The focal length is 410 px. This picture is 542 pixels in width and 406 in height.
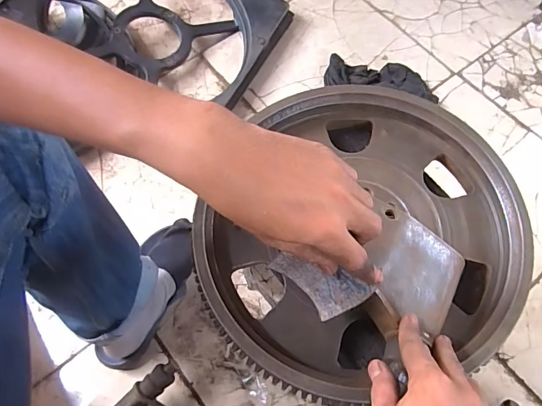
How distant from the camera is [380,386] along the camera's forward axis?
0.261 metres

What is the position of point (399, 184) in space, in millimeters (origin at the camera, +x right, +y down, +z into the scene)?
(134, -19, 420)

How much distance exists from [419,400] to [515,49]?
950mm

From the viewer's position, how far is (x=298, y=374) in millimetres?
320

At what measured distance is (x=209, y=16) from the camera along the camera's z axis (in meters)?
0.984

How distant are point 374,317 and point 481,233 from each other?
0.502 ft

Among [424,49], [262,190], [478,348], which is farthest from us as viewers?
[424,49]

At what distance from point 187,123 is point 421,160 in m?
0.291

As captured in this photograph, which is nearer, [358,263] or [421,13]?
[358,263]

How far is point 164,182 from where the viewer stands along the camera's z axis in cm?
79.4

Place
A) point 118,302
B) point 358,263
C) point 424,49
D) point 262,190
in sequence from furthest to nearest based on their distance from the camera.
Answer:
point 424,49, point 118,302, point 358,263, point 262,190

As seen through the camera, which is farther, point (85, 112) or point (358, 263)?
point (358, 263)

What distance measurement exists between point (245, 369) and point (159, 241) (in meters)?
0.258

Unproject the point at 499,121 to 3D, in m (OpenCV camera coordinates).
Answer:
(0.467, -0.166, 0.813)

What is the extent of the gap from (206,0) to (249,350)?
92.5 centimetres

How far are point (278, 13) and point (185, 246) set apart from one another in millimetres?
568

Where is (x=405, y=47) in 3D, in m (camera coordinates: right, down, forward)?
(0.306, -0.351, 0.922)

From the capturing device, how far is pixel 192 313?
68.6 cm

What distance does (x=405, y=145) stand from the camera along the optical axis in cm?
44.4

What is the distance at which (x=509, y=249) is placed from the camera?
364 mm

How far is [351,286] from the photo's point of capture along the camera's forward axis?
305 millimetres

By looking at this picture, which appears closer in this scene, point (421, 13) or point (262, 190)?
point (262, 190)

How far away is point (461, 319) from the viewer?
13.96 inches
